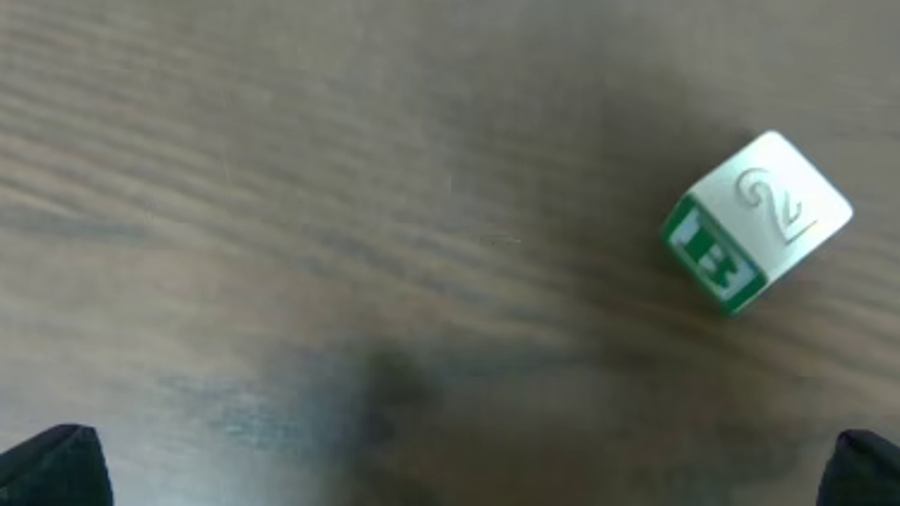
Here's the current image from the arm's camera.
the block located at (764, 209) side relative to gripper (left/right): right
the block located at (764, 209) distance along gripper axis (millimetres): 101
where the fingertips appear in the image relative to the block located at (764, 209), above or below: below
